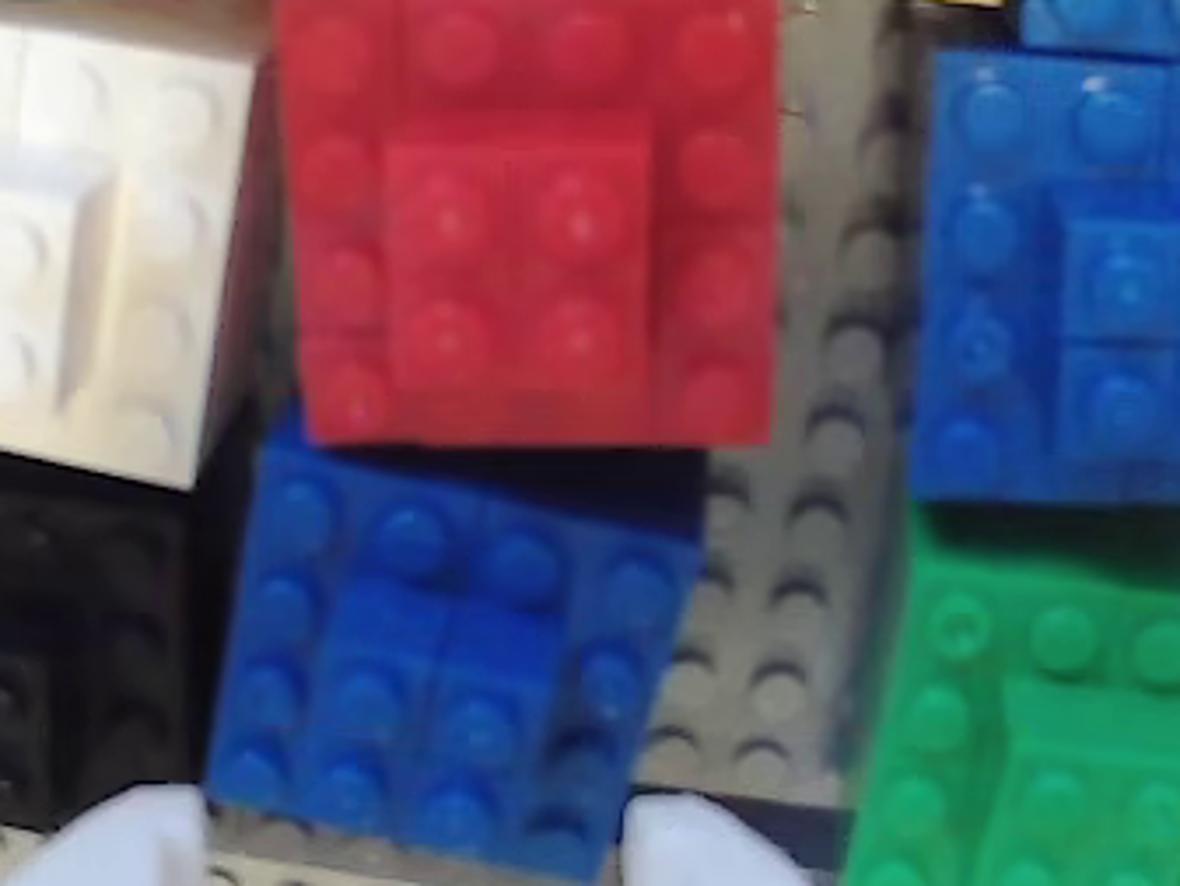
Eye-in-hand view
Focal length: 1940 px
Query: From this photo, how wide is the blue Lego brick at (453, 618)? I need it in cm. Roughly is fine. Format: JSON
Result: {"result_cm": 3}
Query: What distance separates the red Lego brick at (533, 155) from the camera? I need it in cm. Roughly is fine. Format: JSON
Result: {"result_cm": 12}
